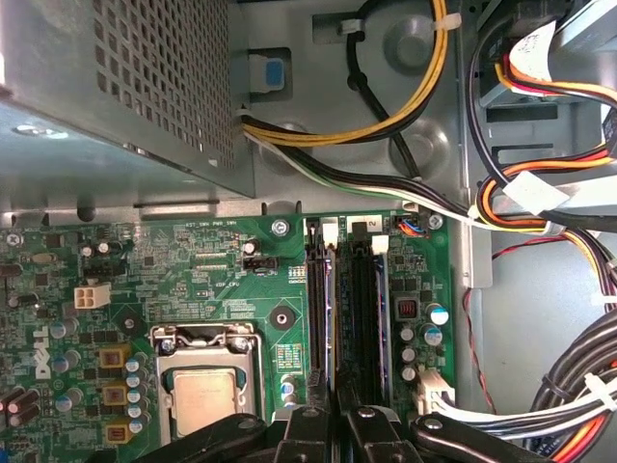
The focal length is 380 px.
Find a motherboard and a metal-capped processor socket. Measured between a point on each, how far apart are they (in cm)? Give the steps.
Motherboard: at (147, 332), depth ~ 18.5 cm
Metal-capped processor socket: at (204, 393), depth ~ 17.9 cm
Offset across the image ~ 4.0 cm
Depth offset = 18.5 - 17.9 = 0.6 cm
Distance = sqrt(offset across the image**2 + depth offset**2) = sqrt(4.0**2 + 0.6**2) = 4.0 cm
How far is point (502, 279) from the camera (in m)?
0.191
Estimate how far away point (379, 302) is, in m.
0.164
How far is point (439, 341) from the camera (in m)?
0.171
